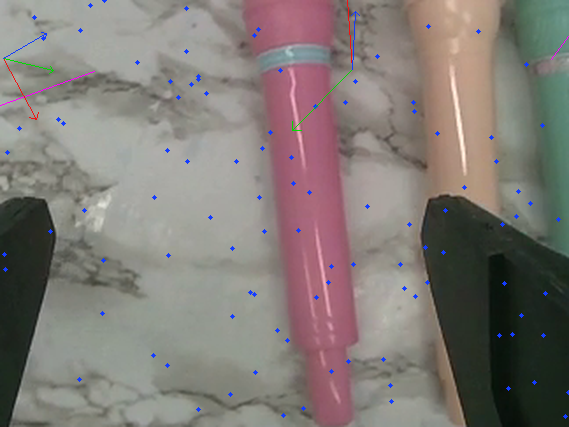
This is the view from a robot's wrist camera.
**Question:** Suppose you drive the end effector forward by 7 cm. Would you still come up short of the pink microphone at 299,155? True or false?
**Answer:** True

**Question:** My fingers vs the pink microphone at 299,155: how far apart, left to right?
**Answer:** 2.3 cm to the right

